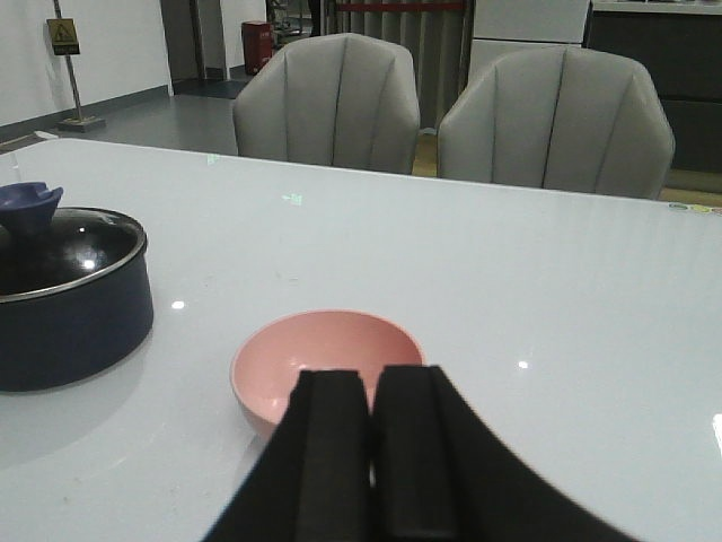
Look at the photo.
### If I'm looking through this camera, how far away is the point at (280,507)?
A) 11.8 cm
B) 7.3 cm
B)

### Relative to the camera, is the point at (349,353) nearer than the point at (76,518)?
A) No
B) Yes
A)

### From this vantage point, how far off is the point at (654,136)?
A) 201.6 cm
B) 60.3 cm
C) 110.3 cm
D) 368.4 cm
C)

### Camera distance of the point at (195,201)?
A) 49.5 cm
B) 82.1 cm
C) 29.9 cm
B)

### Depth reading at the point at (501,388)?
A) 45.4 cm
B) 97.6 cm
A)

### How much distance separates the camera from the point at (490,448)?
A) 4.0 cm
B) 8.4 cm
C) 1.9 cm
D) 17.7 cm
B)

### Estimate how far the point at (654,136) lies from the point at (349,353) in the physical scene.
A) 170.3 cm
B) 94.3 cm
B)

